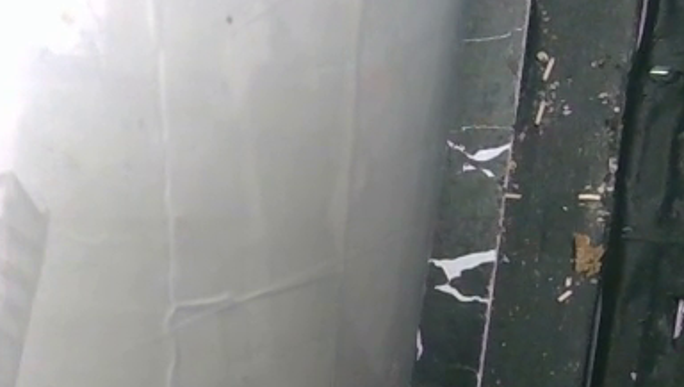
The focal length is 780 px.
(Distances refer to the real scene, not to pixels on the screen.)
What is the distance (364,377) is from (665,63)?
215 mm

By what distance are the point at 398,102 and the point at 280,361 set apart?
2.6cm

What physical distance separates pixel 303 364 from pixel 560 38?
0.715 ft

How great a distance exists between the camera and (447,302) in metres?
0.258

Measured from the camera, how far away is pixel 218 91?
62 millimetres

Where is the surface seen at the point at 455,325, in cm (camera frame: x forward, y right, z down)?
(25.7, 3.6, 4.3)

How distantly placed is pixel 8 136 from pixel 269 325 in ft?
0.094

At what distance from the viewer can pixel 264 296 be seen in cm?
7.0

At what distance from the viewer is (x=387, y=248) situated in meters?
0.077

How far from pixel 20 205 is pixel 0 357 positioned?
0.058ft

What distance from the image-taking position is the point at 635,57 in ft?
0.877

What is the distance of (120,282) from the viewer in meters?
0.066

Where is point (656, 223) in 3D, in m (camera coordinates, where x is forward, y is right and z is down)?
(0.261, 0.096, 0.011)

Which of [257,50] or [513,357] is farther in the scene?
[513,357]

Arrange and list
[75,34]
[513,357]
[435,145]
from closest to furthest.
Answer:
[75,34]
[435,145]
[513,357]

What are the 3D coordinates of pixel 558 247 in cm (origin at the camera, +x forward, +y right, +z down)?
(26.4, 6.8, 1.8)

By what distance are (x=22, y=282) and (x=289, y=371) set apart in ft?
0.088

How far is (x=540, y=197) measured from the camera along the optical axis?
0.266 meters

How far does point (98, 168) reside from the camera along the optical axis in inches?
2.45

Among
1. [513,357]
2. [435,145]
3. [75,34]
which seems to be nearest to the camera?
[75,34]

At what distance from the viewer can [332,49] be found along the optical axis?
65mm

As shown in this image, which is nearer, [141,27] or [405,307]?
[141,27]

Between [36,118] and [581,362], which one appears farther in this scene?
[581,362]
